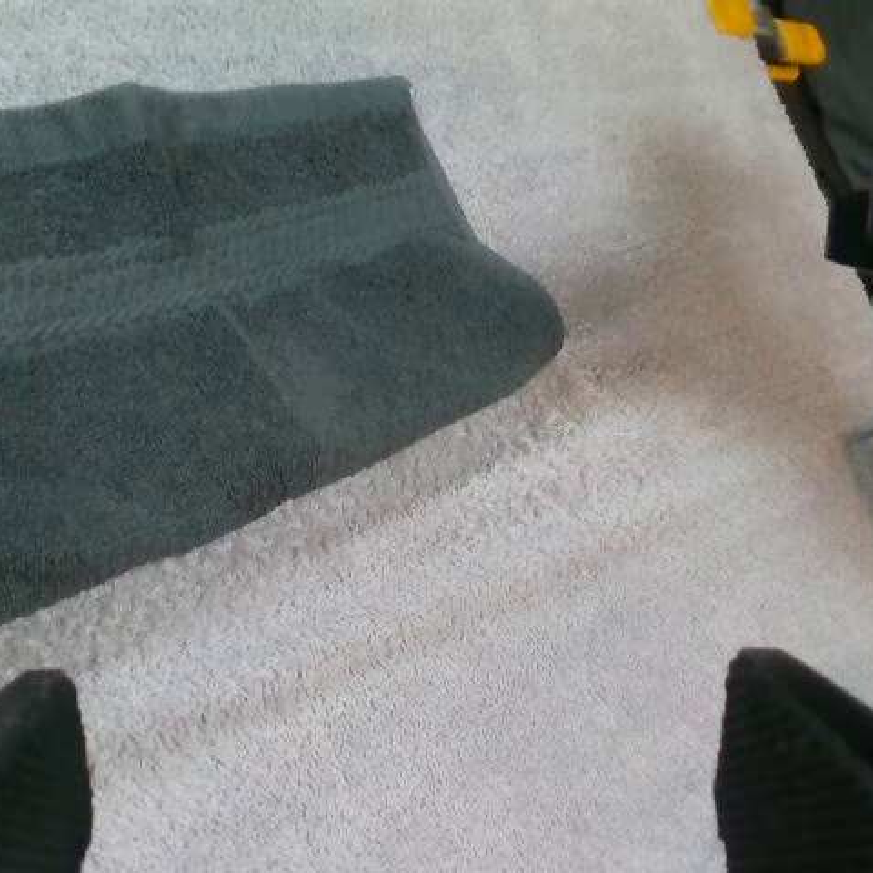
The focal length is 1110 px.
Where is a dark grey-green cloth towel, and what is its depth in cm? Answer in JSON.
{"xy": [71, 335], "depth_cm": 32.3}
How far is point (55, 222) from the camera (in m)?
0.331
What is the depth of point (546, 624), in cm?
40.0
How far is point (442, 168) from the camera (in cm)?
44.0
